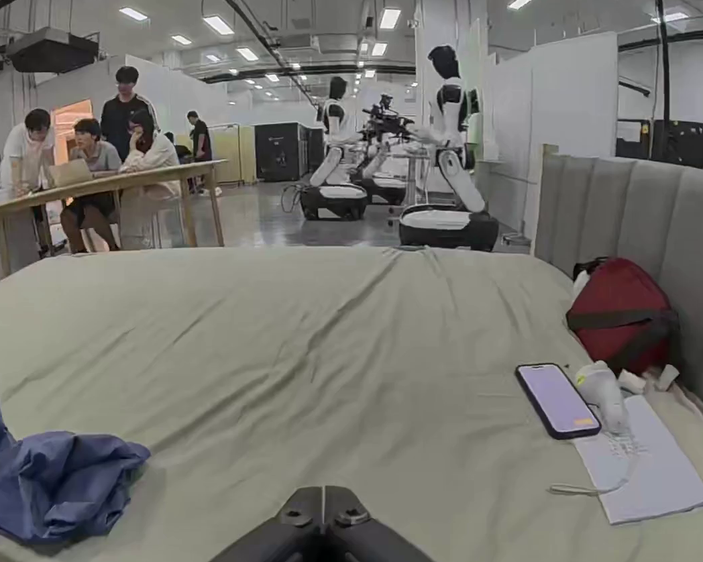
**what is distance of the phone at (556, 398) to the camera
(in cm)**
Somewhere near 47.6 centimeters.

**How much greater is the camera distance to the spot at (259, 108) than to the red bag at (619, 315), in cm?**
698.1 centimeters more distance.

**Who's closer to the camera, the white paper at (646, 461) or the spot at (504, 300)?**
The white paper at (646, 461), by the look of it.

